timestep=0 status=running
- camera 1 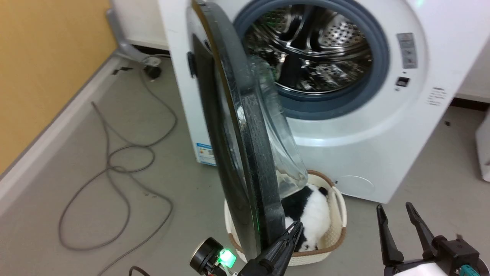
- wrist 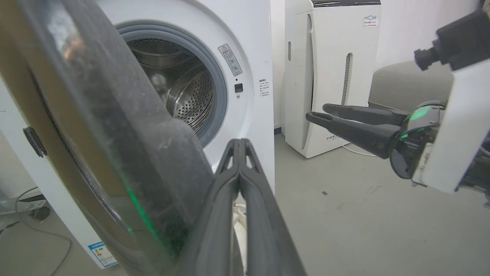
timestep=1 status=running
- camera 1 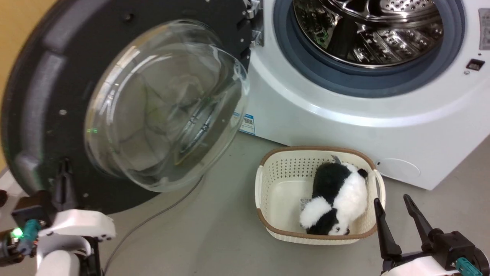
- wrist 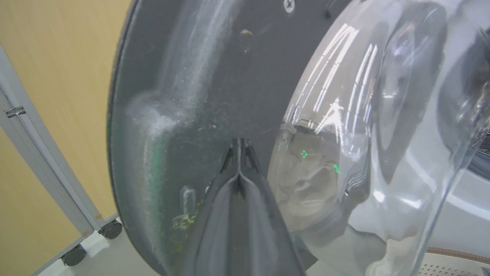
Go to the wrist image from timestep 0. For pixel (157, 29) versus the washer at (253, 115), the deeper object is the washer at (253, 115).
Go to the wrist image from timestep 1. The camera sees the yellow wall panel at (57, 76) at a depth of 0.466 m.
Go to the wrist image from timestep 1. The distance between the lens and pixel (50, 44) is 0.436 m.
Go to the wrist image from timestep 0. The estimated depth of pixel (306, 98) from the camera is 0.847 m.
